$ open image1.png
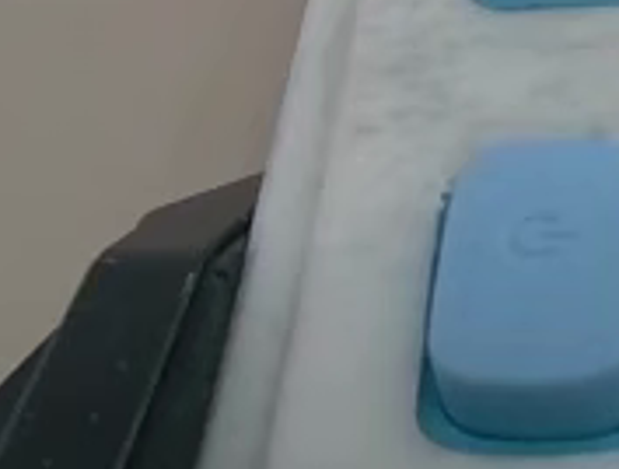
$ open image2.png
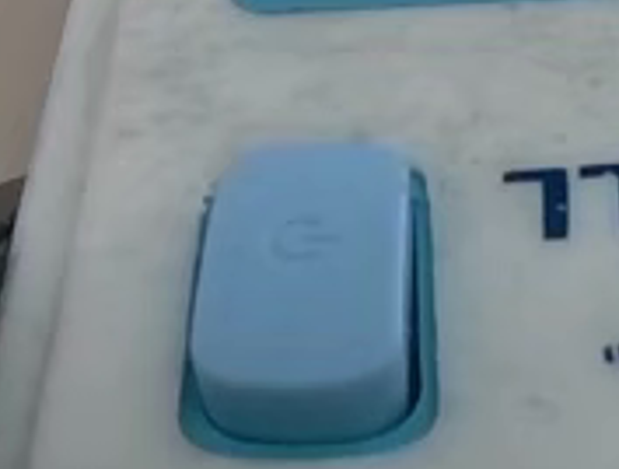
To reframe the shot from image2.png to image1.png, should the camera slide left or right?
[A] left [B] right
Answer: A
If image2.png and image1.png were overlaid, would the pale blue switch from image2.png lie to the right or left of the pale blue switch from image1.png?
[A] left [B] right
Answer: A
